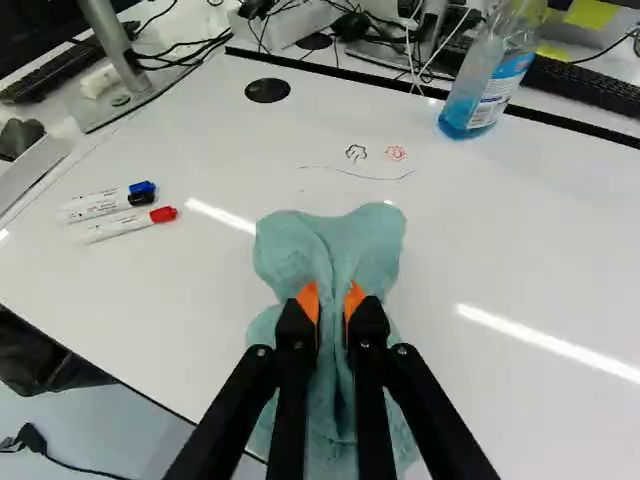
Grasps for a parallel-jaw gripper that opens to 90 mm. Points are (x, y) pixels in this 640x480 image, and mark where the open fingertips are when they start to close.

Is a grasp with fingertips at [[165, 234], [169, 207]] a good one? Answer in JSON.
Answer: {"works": false, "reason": "off_balance"}

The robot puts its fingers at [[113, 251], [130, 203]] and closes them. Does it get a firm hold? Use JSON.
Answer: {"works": false, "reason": "blocked"}

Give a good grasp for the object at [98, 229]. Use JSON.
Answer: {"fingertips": [[128, 212], [143, 238]]}

